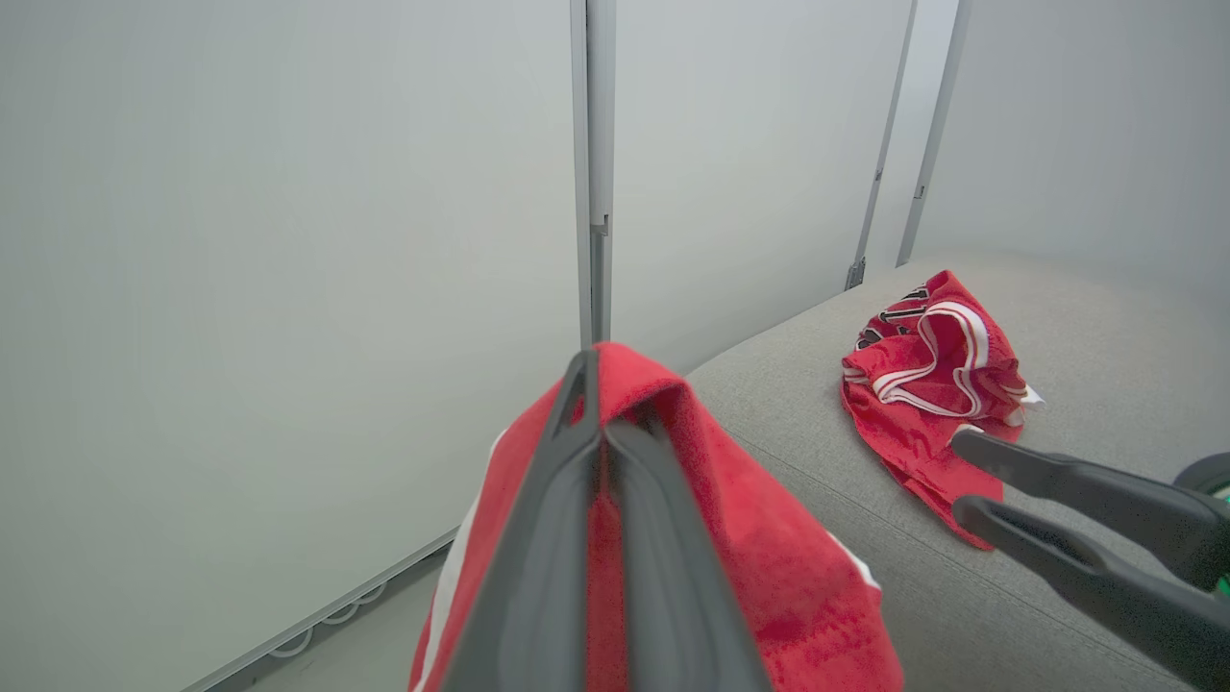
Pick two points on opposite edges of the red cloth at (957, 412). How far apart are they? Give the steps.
Real size ~ 13.9 cm
Endpoints: (888, 468), (1017, 364)
Apparent size = sqrt((1017 - 888)**2 + (468 - 364)**2) = 166 px
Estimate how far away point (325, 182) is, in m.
0.453
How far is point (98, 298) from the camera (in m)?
0.362
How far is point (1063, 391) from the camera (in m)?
0.501
